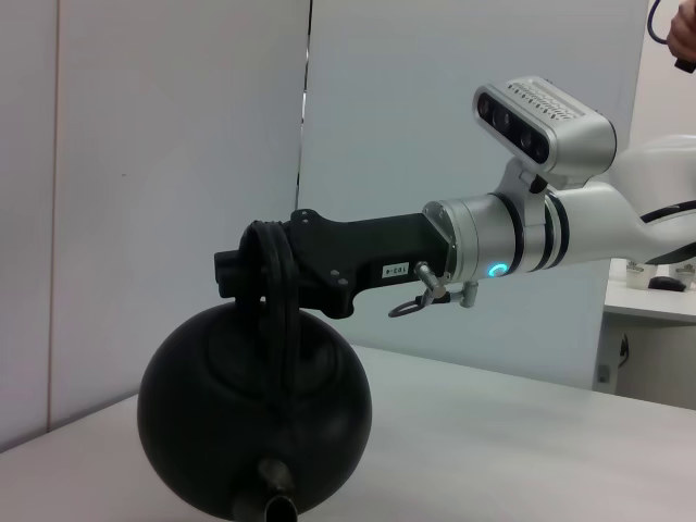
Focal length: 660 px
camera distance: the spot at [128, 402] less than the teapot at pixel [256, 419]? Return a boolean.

False

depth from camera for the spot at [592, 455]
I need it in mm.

Approximately 574mm.

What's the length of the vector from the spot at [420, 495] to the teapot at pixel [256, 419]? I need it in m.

Approximately 0.200m.

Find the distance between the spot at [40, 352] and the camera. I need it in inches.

Approximately 20.6in.

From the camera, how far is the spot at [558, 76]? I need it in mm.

Approximately 757mm.

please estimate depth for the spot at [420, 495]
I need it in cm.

Approximately 47.7cm.

